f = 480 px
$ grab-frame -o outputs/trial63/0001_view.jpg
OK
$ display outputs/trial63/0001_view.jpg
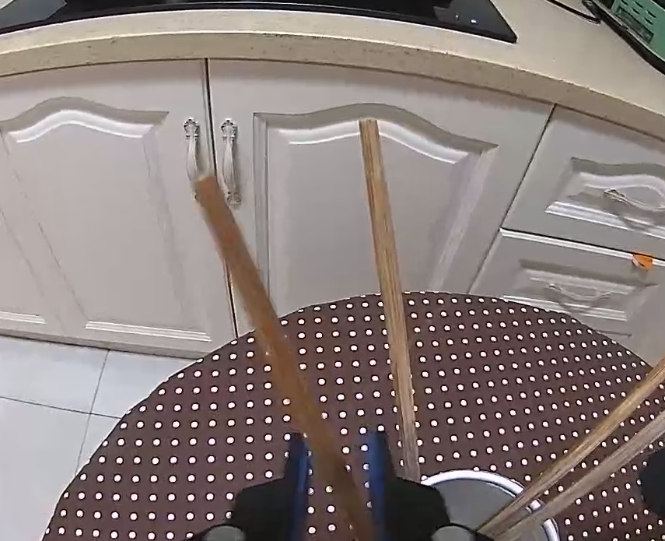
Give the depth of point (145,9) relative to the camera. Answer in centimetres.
49.1

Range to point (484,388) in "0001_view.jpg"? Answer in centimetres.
31.0

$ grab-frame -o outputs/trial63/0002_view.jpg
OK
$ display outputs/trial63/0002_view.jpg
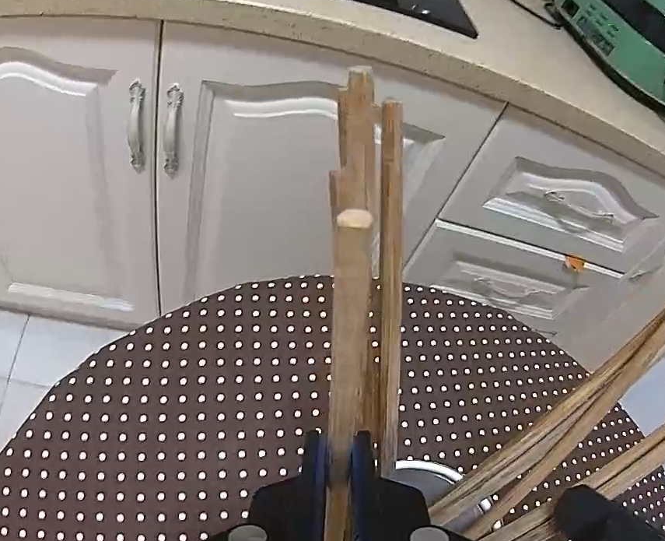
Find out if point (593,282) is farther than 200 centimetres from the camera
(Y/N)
N

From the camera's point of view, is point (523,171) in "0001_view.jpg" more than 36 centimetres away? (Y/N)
Y

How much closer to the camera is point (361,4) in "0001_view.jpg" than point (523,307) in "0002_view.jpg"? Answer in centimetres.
34.1

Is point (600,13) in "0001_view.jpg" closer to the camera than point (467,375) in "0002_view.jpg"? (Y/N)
N

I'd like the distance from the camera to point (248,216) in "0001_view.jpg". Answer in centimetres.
67.4

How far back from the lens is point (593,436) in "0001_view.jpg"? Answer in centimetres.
14.3

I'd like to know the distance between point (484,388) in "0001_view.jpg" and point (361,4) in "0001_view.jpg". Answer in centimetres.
45.7

